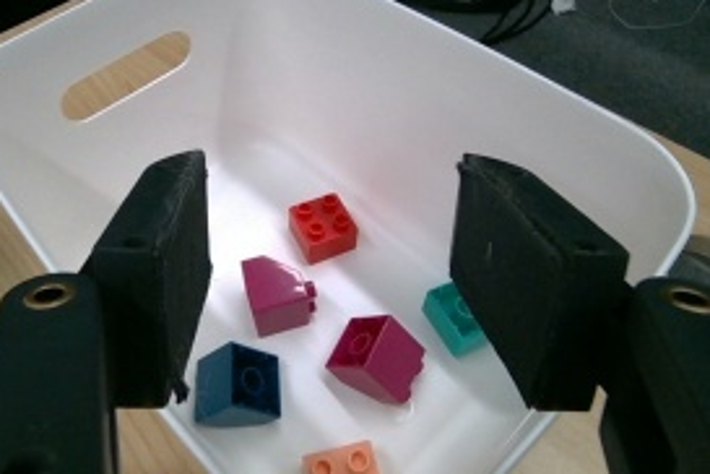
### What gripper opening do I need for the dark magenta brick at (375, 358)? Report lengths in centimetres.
4.1 cm

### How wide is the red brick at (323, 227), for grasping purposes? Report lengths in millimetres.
37 mm

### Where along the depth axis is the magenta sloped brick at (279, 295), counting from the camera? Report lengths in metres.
0.290 m

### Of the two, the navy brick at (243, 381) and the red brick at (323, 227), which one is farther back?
the red brick

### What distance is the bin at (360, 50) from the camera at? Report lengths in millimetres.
292 mm

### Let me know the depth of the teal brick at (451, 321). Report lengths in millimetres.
286 mm

